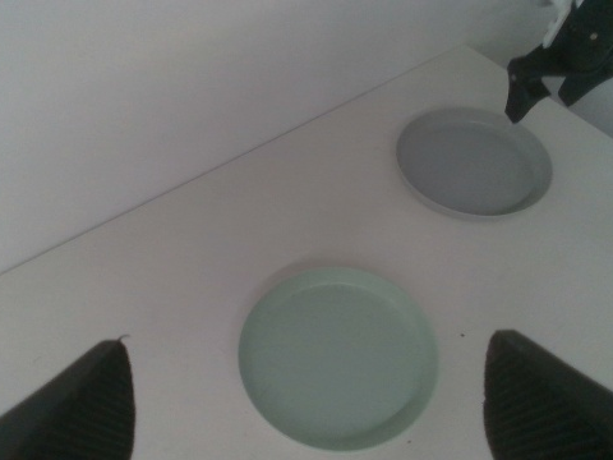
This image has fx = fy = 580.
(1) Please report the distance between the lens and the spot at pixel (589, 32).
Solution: 57.2 centimetres from the camera.
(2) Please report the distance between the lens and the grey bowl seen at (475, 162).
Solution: 73.9 centimetres from the camera.
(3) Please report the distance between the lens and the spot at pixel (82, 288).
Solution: 61.9 centimetres from the camera.
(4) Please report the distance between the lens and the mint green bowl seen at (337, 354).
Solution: 56.7 centimetres from the camera.
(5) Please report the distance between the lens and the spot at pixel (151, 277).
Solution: 63.0 centimetres from the camera.
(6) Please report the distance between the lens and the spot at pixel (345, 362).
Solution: 56.2 centimetres from the camera.
